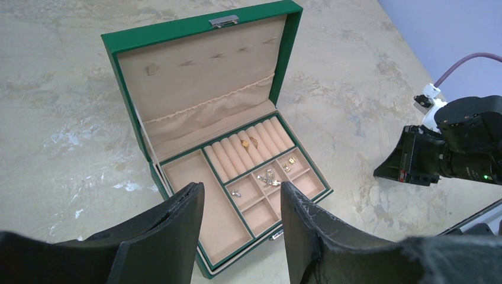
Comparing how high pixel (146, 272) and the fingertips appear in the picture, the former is lower.
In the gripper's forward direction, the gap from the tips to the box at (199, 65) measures 0.188 metres.
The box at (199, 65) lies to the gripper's left.
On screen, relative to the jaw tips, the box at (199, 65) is higher.
